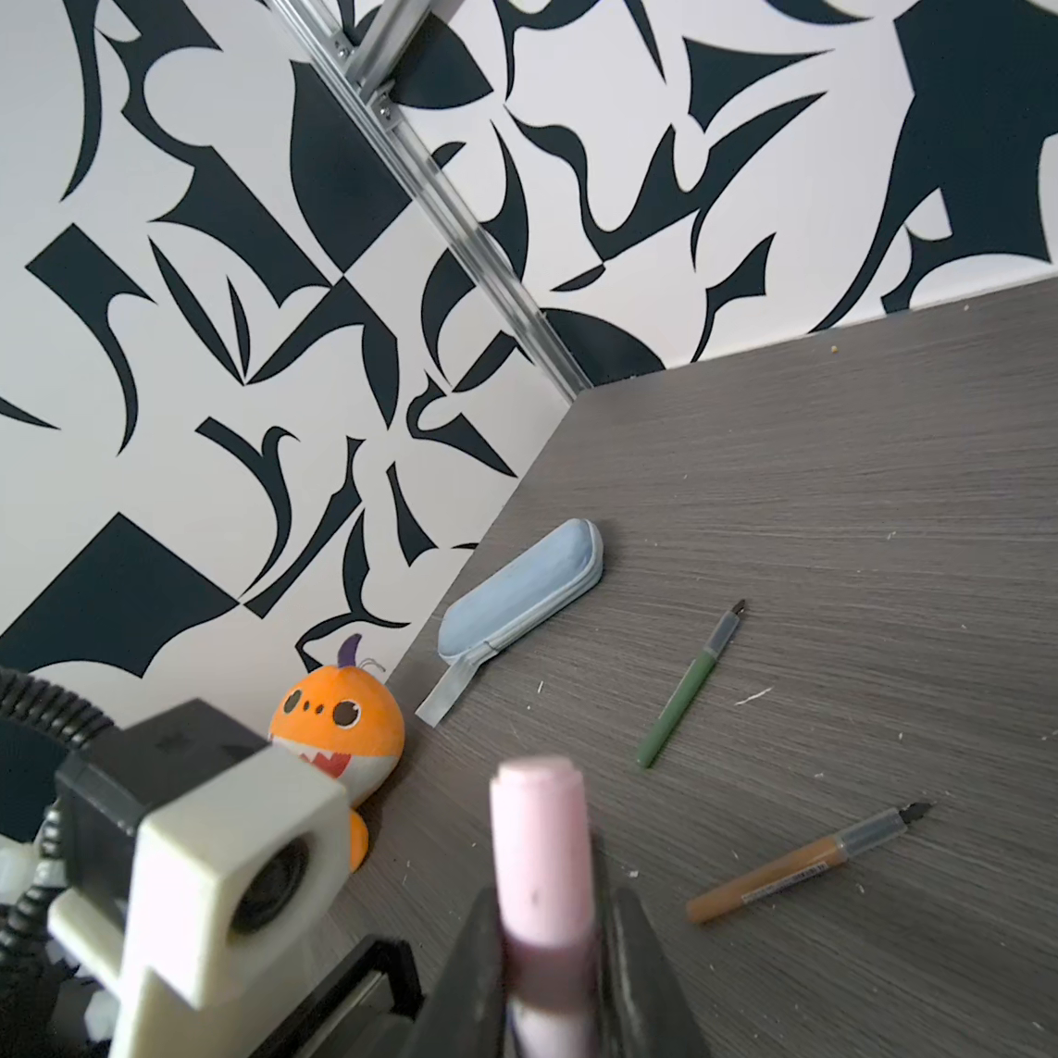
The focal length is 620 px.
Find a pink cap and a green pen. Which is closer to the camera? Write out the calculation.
Pink cap: at (539, 789), depth ≈ 8.6 cm
Green pen: at (693, 680), depth ≈ 39.8 cm
Compare the depths: 8.6 < 39.8
Answer: pink cap
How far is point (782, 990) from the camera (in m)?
0.270
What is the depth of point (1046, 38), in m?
0.366
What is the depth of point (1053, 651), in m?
0.282
